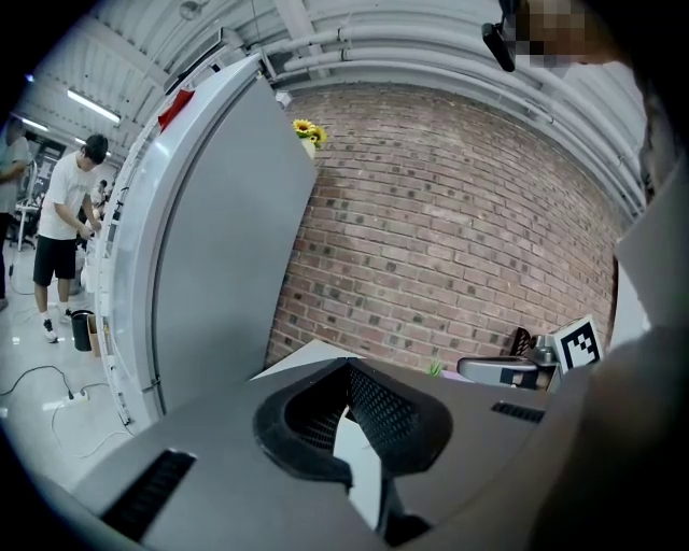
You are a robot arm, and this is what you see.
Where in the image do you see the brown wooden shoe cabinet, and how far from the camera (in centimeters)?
Not visible
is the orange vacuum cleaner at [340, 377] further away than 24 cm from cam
Orange vacuum cleaner not found
Judging by depth only, is the tall grey cabinet at [221, 259] nearer to the viewer than the spot at [325, 319]?
Yes
